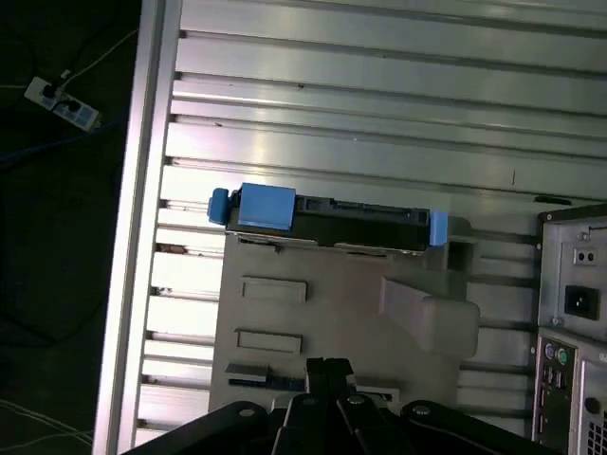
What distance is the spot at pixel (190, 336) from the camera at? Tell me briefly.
It's 0.339 m away.
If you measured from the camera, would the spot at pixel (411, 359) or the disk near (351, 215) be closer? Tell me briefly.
I'd say the disk near (351, 215).
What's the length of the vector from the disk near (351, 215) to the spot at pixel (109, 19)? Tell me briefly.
About 1.360 m.
